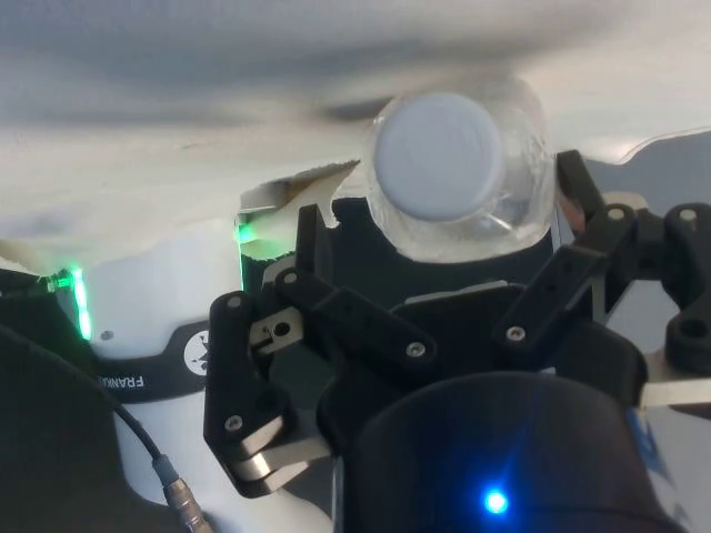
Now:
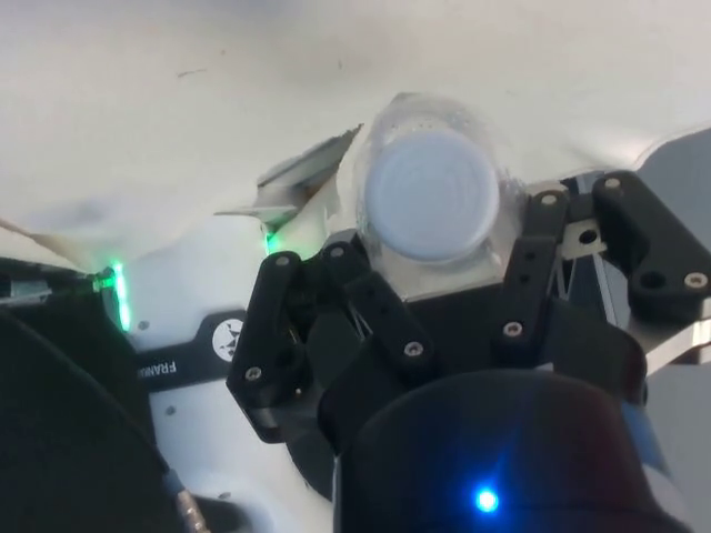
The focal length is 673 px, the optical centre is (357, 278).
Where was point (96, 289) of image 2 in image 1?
[50, 289]
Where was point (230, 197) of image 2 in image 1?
[208, 210]
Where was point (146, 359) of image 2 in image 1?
[110, 369]
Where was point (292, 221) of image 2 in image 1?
[269, 217]
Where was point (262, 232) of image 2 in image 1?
[235, 225]
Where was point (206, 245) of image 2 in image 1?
[177, 252]
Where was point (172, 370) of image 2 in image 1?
[139, 384]
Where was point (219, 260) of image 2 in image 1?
[191, 266]
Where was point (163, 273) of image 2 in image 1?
[129, 282]
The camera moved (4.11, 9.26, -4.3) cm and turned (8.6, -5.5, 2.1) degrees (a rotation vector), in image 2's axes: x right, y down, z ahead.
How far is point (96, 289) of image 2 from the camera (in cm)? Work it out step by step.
In image 1: (50, 289)
Lens distortion: small
Corrected for the turn = (50, 289) rotated by (-8.6, 5.5, -2.1) degrees = (124, 399)
Parallax in y = 399 - 289 = 110 px
Pixels from centre = 399 - 278 = 121 px
Depth = (focal length * move down - pixels from centre * move ahead) / parallax = (673 * 9.26 - 121 * (-4.3)) / 110 = (6231.98 - (-520.3)) / 110 = 6752.28 / 110 = 61.4 cm
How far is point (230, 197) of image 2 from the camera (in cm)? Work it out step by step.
In image 1: (208, 210)
Lens distortion: small
Corrected for the turn = (208, 210) rotated by (-8.6, 5.5, -2.1) degrees = (275, 316)
Parallax in y = 316 - 197 = 119 px
Pixels from centre = 316 - 278 = 38 px
Depth = (focal length * move down - pixels from centre * move ahead) / parallax = (673 * 9.26 - 38 * (-4.3)) / 119 = (6231.98 - (-163.4)) / 119 = 6395.38 / 119 = 53.7 cm
